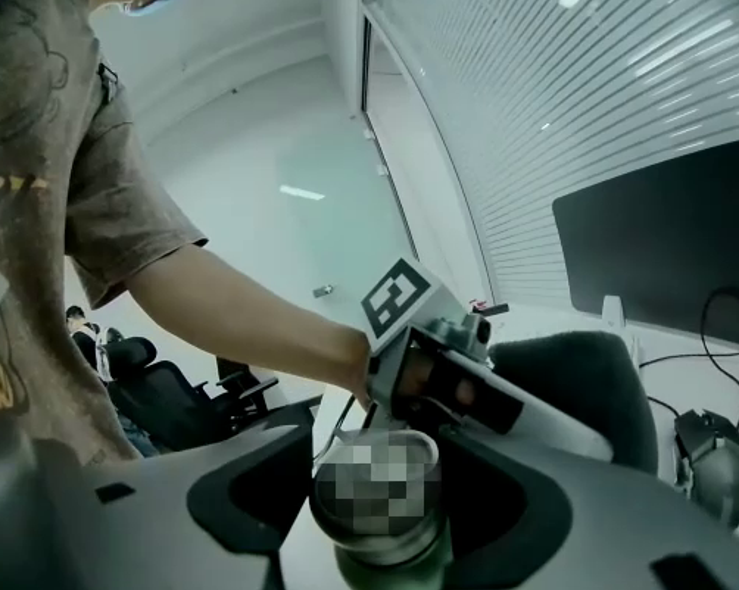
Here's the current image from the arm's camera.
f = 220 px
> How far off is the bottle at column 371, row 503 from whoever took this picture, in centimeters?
6.7 centimeters
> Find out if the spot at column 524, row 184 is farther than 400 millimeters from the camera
yep
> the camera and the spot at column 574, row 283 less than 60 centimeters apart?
yep
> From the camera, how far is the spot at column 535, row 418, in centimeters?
7.7 centimeters
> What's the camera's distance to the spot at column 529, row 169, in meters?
0.440 meters
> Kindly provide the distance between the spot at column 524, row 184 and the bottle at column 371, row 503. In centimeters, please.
67.3 centimeters
